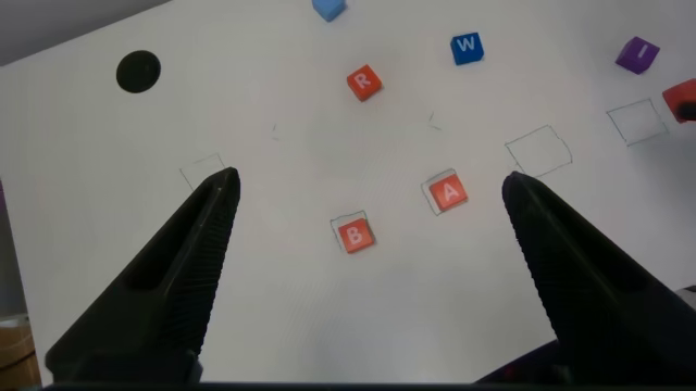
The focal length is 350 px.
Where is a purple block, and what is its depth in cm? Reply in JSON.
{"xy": [637, 53], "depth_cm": 39.3}
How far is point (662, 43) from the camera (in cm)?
40.9
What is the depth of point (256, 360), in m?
0.37
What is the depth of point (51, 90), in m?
0.45
